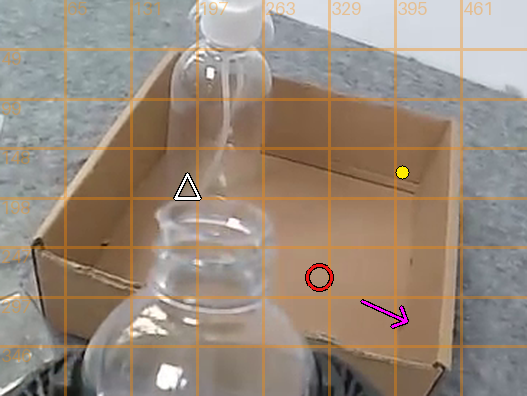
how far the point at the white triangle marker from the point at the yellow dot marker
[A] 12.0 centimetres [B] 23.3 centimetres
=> A
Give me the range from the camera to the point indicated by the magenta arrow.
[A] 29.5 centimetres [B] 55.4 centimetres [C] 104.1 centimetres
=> A
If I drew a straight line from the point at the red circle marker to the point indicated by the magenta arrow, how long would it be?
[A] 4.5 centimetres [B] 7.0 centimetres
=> A
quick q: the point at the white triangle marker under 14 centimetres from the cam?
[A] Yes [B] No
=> B
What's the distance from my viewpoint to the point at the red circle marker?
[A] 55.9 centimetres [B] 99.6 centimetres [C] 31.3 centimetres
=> C
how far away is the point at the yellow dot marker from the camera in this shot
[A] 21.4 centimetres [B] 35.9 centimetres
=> B
